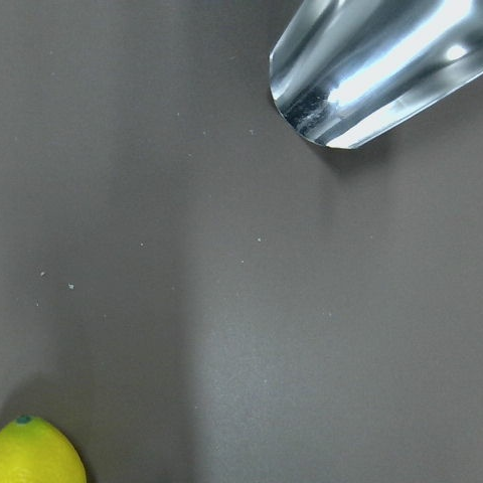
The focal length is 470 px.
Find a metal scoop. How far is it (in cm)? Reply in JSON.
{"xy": [358, 65], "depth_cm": 24.7}
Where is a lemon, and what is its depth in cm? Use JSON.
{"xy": [29, 452], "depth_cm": 25.8}
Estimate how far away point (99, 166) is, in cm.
28.2
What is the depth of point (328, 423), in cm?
29.1
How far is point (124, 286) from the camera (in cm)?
29.0
